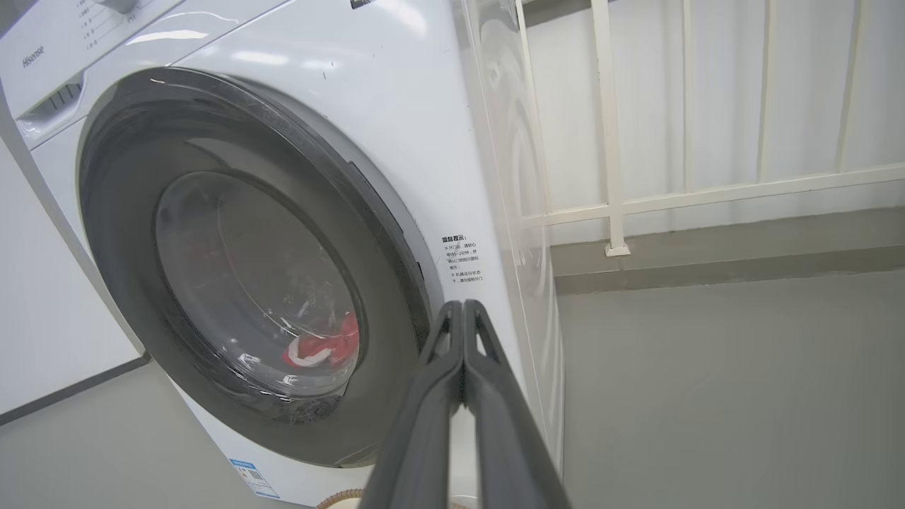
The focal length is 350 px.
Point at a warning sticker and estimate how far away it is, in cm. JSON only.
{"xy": [460, 248], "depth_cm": 31.3}
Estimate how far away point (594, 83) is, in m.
1.075
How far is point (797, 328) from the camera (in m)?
0.792
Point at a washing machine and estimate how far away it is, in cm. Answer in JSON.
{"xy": [281, 143], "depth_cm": 26.6}
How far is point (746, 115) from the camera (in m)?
0.996
